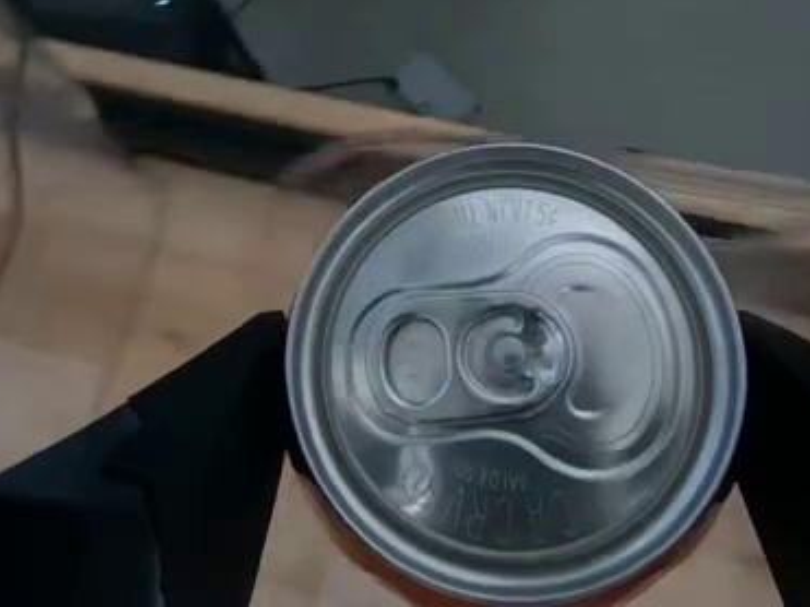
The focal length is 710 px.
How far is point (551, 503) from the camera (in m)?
0.08
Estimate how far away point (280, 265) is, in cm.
27.3
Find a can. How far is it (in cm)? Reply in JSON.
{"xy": [516, 363], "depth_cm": 8.7}
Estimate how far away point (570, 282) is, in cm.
9.0
